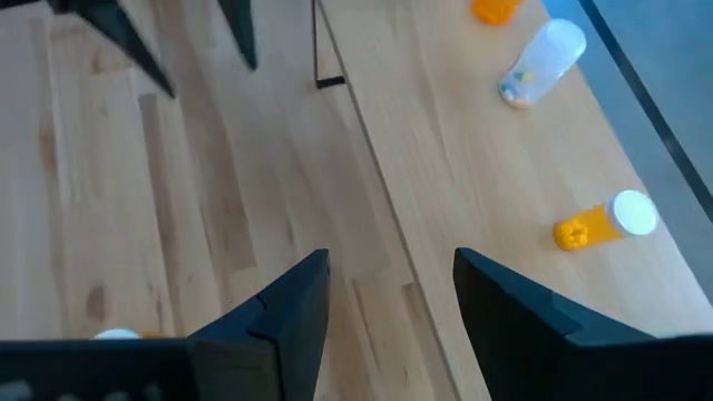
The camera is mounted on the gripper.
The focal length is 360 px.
(1) Would a ruler show the white cap at x=632, y=213 as wider than 1 centimetre?
Solution: yes
(2) I need the width of the bottle at x=555, y=48. Use a full sentence.
Solution: For the bottle at x=555, y=48, the width is 3.2 centimetres.
(3) Depth to the white cap at x=632, y=213, please. Use a full sentence.
Solution: The scene depth at the white cap at x=632, y=213 is 20.0 centimetres.
(4) At what distance from the camera does the bottle at x=555, y=48 appear? Use a full sentence.
Solution: Looking through the camera, the bottle at x=555, y=48 is about 24.0 centimetres away.
